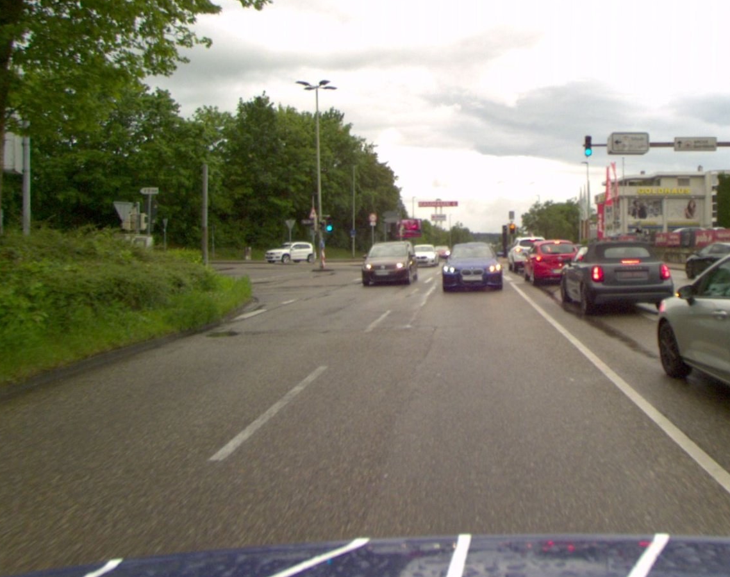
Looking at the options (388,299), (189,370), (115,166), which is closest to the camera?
(189,370)

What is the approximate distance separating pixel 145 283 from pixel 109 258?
1383 millimetres

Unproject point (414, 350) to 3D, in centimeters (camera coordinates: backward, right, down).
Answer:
(-898, 83, 93)

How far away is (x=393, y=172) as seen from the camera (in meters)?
77.1

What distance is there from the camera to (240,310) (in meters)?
14.9

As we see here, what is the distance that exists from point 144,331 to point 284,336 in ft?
7.45

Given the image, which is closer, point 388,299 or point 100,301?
point 100,301

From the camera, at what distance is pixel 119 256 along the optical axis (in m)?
14.0

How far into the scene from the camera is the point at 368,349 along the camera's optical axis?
30.5 ft

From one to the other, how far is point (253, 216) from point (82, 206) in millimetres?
14114

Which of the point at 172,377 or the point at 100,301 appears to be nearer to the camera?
the point at 172,377

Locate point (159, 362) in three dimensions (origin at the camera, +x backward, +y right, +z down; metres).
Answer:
(-10.00, -3.08, 1.12)

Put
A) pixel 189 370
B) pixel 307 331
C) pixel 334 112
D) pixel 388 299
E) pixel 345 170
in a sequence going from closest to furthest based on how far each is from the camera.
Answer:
pixel 189 370 → pixel 307 331 → pixel 388 299 → pixel 345 170 → pixel 334 112

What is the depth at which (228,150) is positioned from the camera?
178ft

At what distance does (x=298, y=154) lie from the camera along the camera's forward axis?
199ft

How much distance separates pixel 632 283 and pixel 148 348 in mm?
8417

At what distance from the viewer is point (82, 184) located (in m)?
49.7

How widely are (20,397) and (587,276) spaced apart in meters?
8.80

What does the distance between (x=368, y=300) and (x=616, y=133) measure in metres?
13.0

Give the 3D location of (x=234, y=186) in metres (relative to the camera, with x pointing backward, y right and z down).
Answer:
(-56.33, -11.39, -9.51)

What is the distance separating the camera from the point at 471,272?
16921 mm

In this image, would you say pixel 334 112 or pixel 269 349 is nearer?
pixel 269 349

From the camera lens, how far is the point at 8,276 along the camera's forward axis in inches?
393
